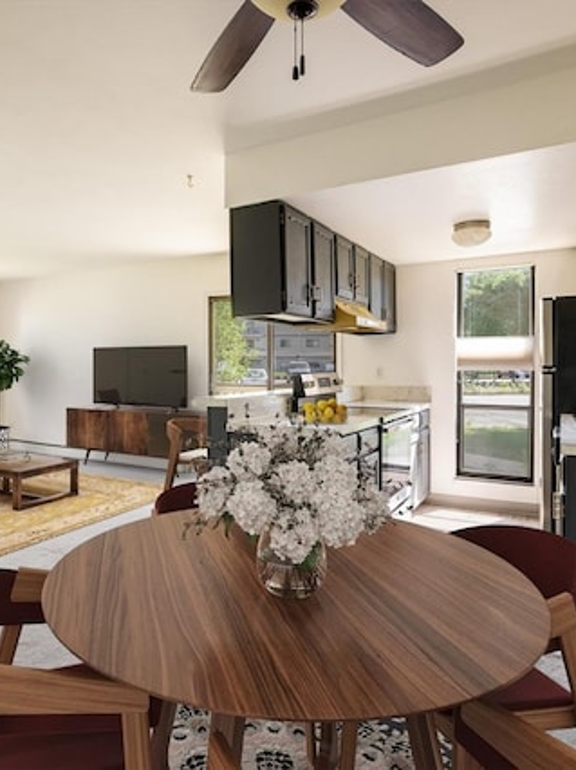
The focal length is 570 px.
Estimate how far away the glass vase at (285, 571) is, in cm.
129.1
